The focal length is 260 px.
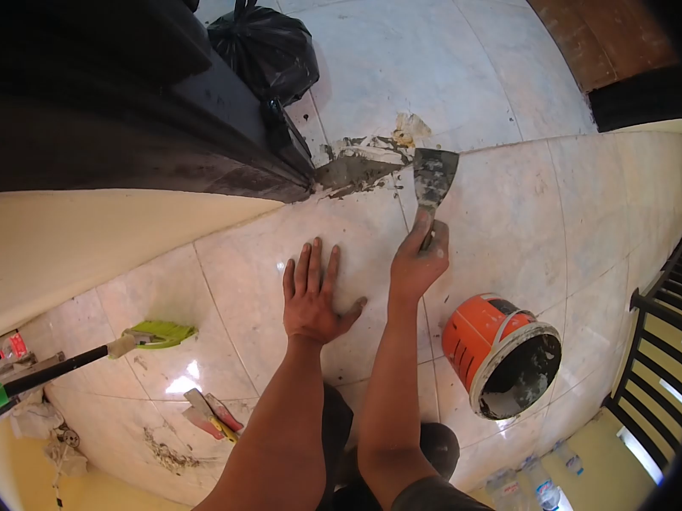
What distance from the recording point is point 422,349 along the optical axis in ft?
1.645

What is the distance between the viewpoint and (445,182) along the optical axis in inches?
14.71

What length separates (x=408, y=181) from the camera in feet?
1.463

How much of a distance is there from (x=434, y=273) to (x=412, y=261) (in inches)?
1.54

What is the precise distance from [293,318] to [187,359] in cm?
30.8

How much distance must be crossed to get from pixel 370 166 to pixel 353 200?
2.58 inches

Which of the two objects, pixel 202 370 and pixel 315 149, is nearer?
pixel 315 149

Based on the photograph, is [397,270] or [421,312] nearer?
[397,270]

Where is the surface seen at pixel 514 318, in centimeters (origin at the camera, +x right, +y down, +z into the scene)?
(27.8, 10.0, 34.5)

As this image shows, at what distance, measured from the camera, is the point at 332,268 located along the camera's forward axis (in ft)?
1.482

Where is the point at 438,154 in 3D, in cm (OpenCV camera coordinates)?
(15.5, -15.8, 37.4)

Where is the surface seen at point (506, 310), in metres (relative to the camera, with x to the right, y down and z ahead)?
(0.289, 0.095, 0.385)

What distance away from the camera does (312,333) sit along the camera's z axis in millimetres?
442

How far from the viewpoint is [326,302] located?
1.472ft

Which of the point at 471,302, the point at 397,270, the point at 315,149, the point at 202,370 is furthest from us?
the point at 202,370

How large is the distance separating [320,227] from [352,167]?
0.118m

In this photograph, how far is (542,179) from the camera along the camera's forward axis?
1.416 ft

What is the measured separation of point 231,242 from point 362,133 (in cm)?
30.7

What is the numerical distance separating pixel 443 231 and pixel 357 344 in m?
0.272

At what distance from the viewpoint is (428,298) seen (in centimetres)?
48.2

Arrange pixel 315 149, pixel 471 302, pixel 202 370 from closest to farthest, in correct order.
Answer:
pixel 315 149
pixel 471 302
pixel 202 370

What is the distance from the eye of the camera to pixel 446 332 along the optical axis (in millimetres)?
484
